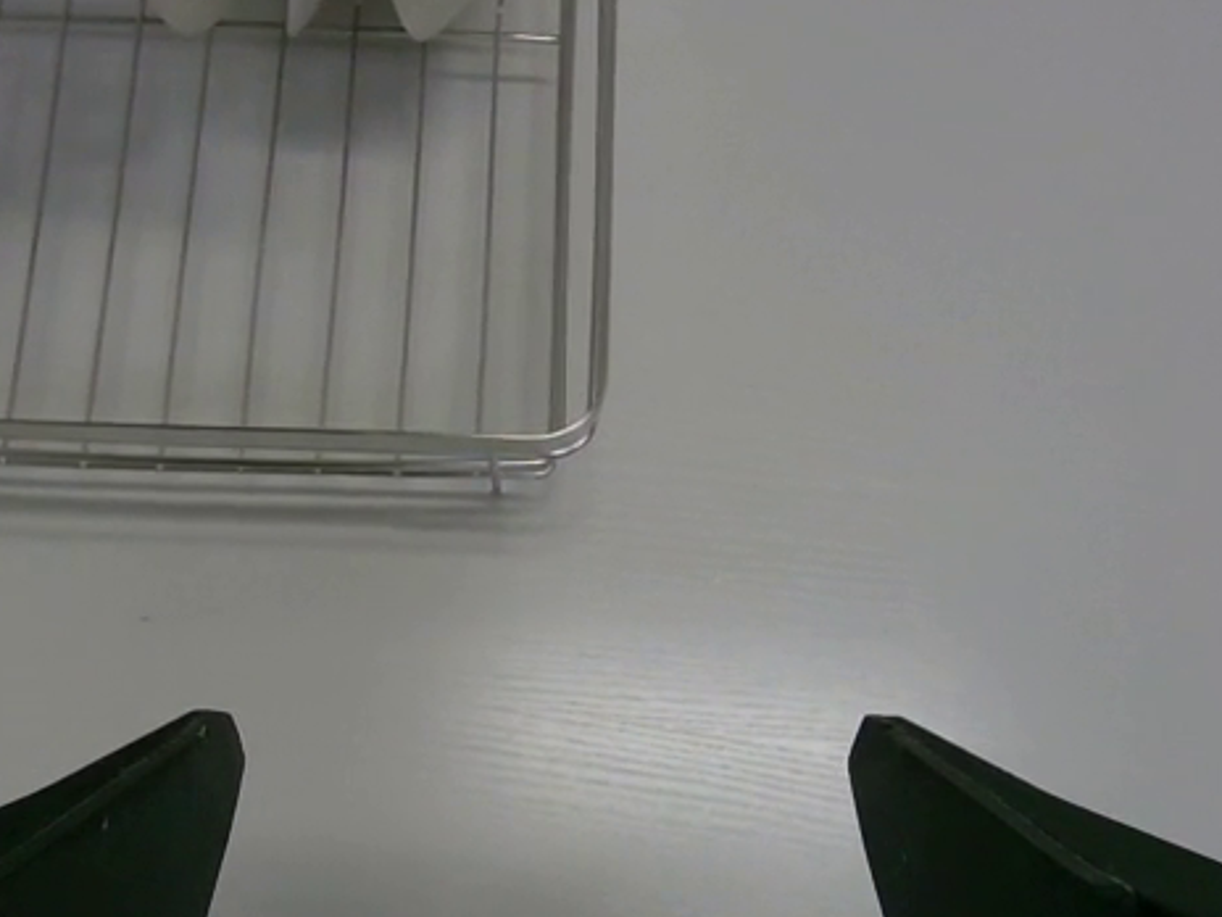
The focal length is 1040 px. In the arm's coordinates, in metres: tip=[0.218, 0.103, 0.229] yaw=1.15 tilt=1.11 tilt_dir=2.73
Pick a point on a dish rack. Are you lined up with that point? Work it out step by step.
Dish rack: at (17, 225)
Spot straight below the gripper: (546, 808)
Offset right in the image ~ -0.223 m
Offset up in the image ~ 0.241 m
Image right, in the arm's axes = (cos(yaw), sin(yaw)) = (cos(1.15), sin(1.15)) = (0.408, 0.913)
Image up, in the arm's axes = (-sin(yaw), cos(yaw)) = (-0.913, 0.408)
Move = offset right * image right + offset up * image up = -0.223 * (0.408, 0.913) + 0.241 * (-0.913, 0.408) = (-0.311, -0.105) m
Goal = tip + move = (0.218, 0.103) + (-0.311, -0.105) = (-0.093, -0.002) m
Length of the move = sqrt((-0.311)**2 + (-0.105)**2) = 0.328 m
Lined up (within 0.02 m)? 0.328 >= 0.02, so no
